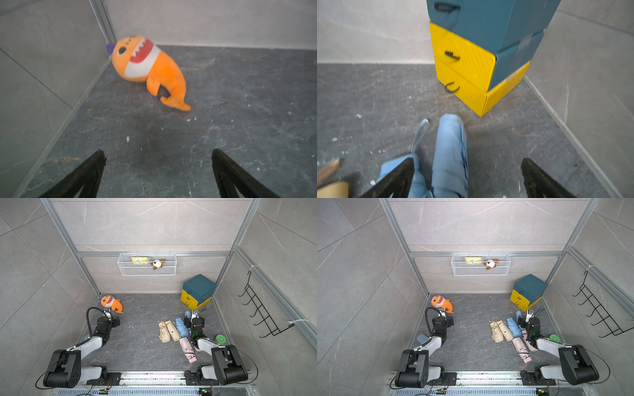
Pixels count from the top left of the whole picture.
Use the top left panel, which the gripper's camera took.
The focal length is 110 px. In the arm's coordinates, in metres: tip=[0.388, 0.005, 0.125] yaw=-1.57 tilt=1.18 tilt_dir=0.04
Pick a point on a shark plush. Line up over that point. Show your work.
Shark plush: pixel (149, 69)
Spot straight below the gripper: (163, 175)
Gap right in the picture ≈ -0.024 m
Gap up in the picture ≈ 0.182 m
Picture right, in the arm's axes = (cos(yaw), sin(yaw)) = (cos(-1.57), sin(-1.57)) = (0.001, -1.000)
Picture up, in the arm's axes = (-sin(yaw), cos(yaw)) = (1.000, 0.001)
Move = gap right × picture right + gap up × picture up = -0.024 × (0.001, -1.000) + 0.182 × (1.000, 0.001) = (0.182, 0.024) m
New position = tip + move = (0.388, 0.005) + (0.182, 0.024) = (0.570, 0.029) m
Distance to move = √(0.182² + 0.024²) = 0.184 m
Lined up to begin with (within 0.02 m)? 0.184 ≥ 0.02, so no
